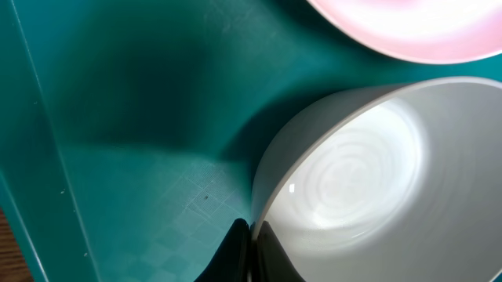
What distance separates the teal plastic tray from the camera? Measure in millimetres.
It's about 107 mm away.
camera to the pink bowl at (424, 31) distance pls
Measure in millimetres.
Depth: 100 mm.
